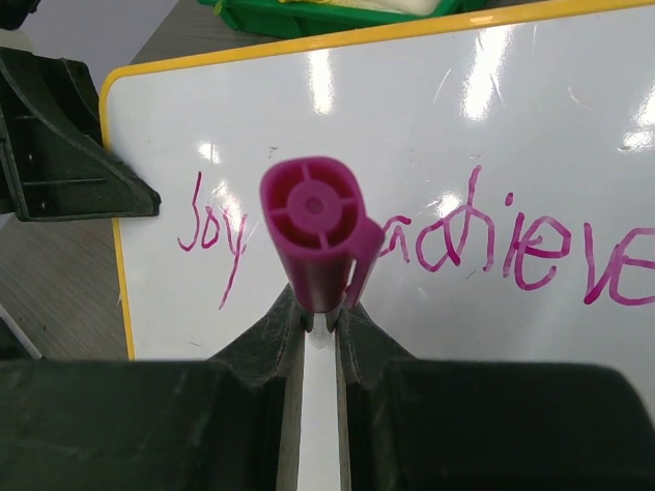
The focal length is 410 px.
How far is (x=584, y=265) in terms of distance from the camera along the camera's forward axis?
14.5cm

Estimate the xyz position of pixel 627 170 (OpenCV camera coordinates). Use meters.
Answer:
(0.100, -0.025, 0.133)

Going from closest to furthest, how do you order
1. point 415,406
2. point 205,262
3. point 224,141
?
point 415,406
point 224,141
point 205,262

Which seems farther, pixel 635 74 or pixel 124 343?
pixel 124 343

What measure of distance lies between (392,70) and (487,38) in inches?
1.47

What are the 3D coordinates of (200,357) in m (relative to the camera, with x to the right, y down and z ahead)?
(-0.080, 0.071, 0.256)

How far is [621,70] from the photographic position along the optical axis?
129 mm

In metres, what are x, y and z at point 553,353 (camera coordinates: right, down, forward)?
(0.087, 0.041, 0.154)

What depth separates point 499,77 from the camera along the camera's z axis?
147mm

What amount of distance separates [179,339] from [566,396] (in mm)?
262

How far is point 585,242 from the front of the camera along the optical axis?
0.470ft

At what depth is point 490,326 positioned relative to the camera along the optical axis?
6.45 inches

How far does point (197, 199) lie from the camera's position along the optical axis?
0.234 metres

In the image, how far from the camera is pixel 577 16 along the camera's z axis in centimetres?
13.2

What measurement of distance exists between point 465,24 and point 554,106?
4.4 centimetres

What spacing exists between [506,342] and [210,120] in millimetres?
181

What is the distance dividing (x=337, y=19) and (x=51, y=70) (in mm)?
252

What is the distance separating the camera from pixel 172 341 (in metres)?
0.267

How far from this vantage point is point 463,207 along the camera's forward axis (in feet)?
0.532

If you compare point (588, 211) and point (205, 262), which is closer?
point (588, 211)

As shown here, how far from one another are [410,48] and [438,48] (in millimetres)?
11

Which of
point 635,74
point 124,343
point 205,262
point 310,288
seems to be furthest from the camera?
point 124,343

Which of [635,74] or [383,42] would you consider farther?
[383,42]
